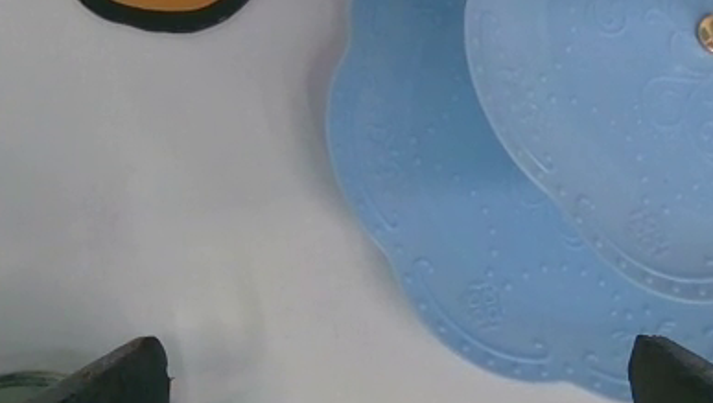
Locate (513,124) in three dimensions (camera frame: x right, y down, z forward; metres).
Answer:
(0.049, -0.024, 0.248)

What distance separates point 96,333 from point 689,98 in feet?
0.795

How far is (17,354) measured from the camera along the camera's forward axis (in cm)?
31.4

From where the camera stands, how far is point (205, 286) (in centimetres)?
33.1

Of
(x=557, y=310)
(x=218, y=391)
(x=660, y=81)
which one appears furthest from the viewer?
(x=557, y=310)

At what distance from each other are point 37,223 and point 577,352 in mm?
233

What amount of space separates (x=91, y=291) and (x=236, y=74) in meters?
0.111

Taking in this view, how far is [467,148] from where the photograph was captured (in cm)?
35.6

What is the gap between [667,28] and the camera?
0.278m

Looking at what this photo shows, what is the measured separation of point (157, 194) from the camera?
13.27 inches

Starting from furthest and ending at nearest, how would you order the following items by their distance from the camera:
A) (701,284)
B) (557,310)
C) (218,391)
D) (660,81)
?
(557,310) > (218,391) > (660,81) > (701,284)

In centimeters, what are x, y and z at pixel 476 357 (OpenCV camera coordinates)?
(5.1, 6.7, 33.0)

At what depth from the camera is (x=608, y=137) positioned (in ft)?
0.854

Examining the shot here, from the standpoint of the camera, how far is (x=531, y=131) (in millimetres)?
250

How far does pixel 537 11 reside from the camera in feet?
0.872

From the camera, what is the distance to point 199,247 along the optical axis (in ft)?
1.098

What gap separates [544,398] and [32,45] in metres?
0.266

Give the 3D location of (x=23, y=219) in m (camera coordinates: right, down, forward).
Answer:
(-0.133, 0.008, 0.326)

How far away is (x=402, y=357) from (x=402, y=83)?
0.396 feet

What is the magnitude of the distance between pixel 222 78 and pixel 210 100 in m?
0.011

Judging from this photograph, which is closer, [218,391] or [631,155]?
[631,155]

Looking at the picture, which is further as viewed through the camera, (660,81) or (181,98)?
(181,98)
